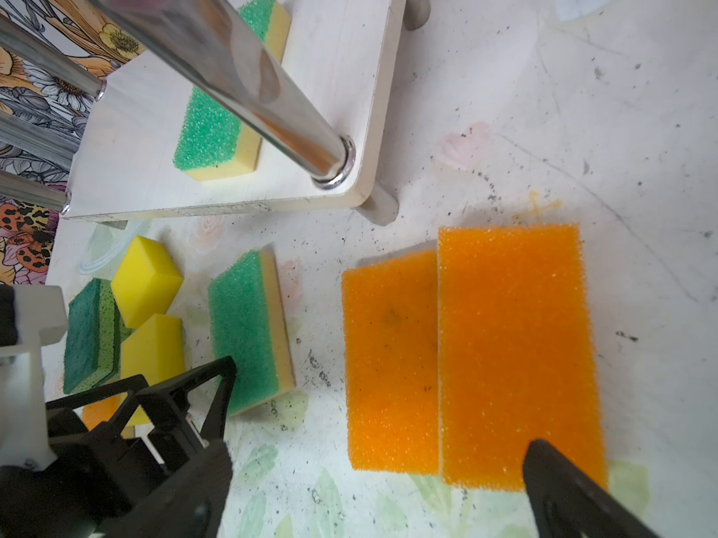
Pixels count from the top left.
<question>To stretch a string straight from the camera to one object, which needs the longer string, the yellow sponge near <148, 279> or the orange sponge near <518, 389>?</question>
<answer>the yellow sponge</answer>
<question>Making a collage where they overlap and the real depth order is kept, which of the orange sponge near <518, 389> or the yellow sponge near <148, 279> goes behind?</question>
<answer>the yellow sponge</answer>
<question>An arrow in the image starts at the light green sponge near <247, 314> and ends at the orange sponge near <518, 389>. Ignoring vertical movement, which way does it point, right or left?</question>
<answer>right</answer>
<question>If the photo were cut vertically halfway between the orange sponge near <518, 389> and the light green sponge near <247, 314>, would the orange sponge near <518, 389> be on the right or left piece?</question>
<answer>right</answer>
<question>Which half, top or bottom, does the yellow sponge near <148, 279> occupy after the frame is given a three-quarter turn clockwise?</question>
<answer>bottom</answer>
